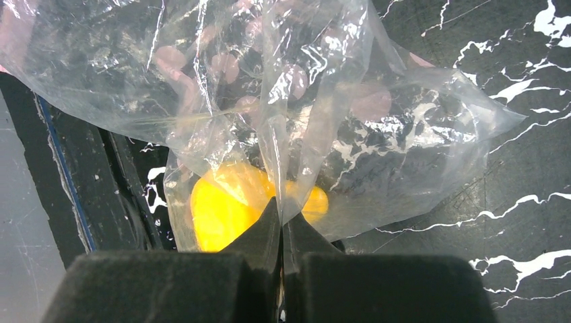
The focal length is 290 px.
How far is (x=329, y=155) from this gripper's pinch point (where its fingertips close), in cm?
6.2

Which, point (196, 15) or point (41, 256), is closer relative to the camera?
point (196, 15)

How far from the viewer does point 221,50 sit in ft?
0.695

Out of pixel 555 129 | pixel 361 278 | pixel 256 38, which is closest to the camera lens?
pixel 361 278

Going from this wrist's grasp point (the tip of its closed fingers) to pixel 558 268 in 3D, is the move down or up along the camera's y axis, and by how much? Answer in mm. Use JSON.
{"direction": "down", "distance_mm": 41}

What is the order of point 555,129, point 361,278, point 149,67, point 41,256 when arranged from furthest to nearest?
point 41,256 → point 149,67 → point 555,129 → point 361,278

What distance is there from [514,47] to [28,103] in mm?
431

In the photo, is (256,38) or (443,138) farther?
(256,38)

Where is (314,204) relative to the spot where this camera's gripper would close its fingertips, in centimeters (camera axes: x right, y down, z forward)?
(2.1, 0.7, 4.2)

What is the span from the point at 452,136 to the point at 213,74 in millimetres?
166

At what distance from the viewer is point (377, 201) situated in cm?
19.8

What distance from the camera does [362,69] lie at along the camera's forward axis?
18.8 cm

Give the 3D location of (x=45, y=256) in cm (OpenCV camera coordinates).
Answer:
(-28.6, 11.0, 34.3)

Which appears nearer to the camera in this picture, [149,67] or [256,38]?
[256,38]

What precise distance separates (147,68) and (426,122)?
0.212 metres

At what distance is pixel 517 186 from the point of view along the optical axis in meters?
0.169

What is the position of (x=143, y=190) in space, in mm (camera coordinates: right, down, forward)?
(-136, 25, 277)

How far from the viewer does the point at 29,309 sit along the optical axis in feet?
1.224

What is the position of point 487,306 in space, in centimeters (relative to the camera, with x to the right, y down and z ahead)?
(2.1, 1.5, 3.0)

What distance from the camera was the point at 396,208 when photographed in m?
0.196

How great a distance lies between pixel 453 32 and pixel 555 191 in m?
0.107

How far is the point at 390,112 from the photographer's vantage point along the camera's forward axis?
0.184 m

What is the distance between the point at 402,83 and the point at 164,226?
9.17 inches

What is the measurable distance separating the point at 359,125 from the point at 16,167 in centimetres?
39.1

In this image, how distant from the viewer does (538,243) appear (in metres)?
0.169

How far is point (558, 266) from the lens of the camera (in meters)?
0.168

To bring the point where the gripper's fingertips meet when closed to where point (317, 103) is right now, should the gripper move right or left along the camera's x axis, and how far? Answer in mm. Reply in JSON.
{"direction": "right", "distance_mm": 23}
